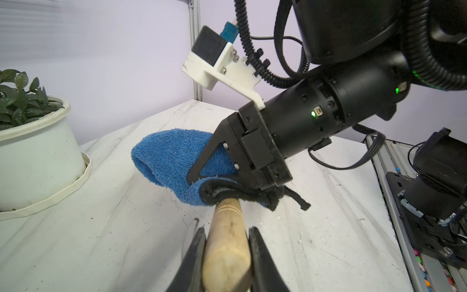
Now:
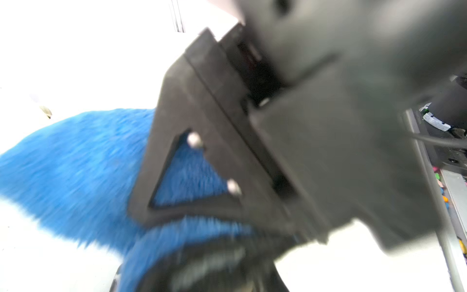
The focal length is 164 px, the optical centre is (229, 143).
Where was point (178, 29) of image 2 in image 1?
[197, 98]
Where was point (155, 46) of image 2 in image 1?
[178, 111]
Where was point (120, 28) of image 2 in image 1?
[153, 96]
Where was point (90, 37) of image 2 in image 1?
[129, 101]
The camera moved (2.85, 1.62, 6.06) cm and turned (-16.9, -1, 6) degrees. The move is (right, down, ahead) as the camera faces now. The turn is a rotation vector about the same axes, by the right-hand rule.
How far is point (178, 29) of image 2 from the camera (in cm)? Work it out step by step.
In image 1: (197, 98)
Lens distortion: small, but non-square pixels can throw off triangulation
Depth by eye ~ 69.3 cm
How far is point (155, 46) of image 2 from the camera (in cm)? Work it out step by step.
In image 1: (178, 111)
Lens distortion: small, but non-square pixels can throw off triangulation
Depth by eye ~ 55.1 cm
